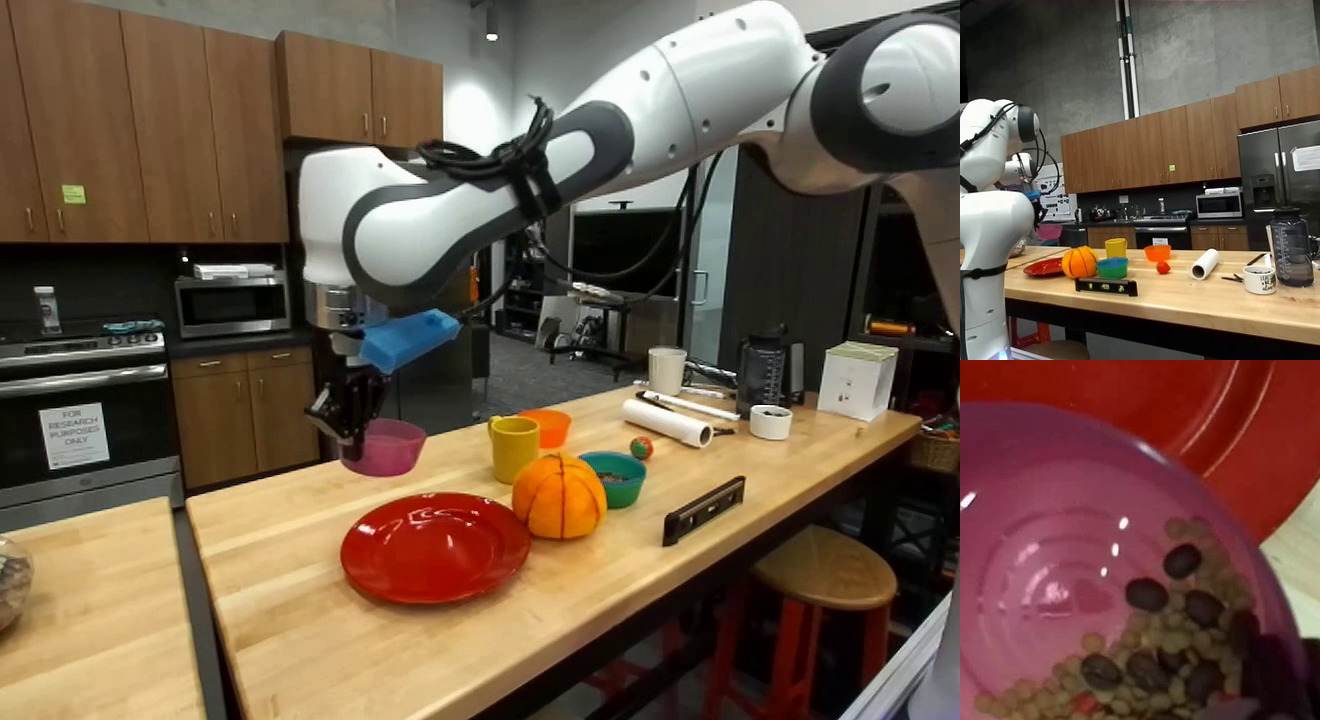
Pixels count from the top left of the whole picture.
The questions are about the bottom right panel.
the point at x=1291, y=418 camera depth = 0.304 meters
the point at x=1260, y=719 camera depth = 0.126 meters
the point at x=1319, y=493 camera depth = 0.336 meters
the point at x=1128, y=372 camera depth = 0.318 meters
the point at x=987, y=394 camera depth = 0.327 meters
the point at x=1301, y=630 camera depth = 0.363 meters
